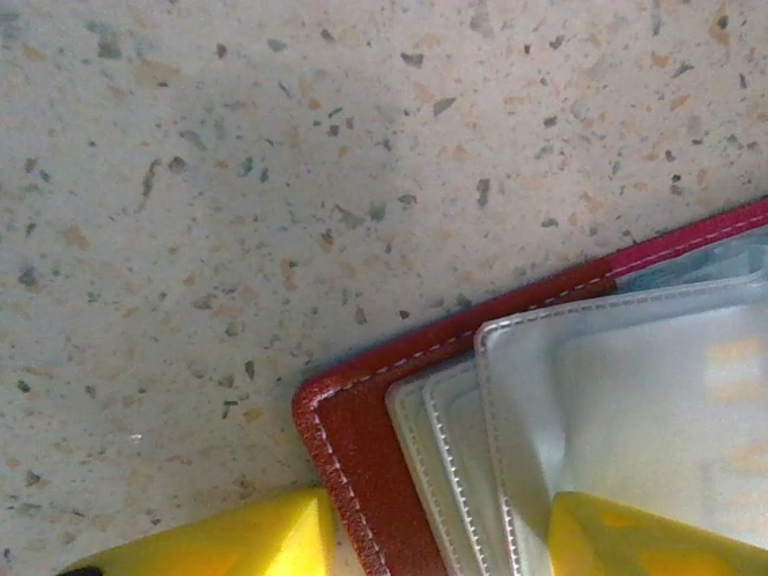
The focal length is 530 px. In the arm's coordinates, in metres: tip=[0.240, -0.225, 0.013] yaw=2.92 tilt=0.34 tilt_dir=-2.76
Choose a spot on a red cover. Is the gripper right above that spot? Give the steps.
Red cover: at (341, 413)
Spot straight below the gripper: (439, 517)
Gap right in the picture ≈ -0.016 m
Gap up in the picture ≈ 0.022 m
Picture right, in the arm's axes = (cos(yaw), sin(yaw)) = (cos(2.92), sin(2.92)) = (-0.976, 0.220)
Picture up, in the arm's axes = (-sin(yaw), cos(yaw)) = (-0.220, -0.976)
Move = gap right × picture right + gap up × picture up = -0.016 × (-0.976, 0.220) + 0.022 × (-0.220, -0.976) = (0.011, -0.025) m
Target = tip + move = (0.240, -0.225) + (0.011, -0.025) = (0.251, -0.250) m
Length of the move = √(0.011² + (-0.025)²) = 0.027 m
Lined up (within 0.02 m)? 0.027 ≥ 0.02, so no
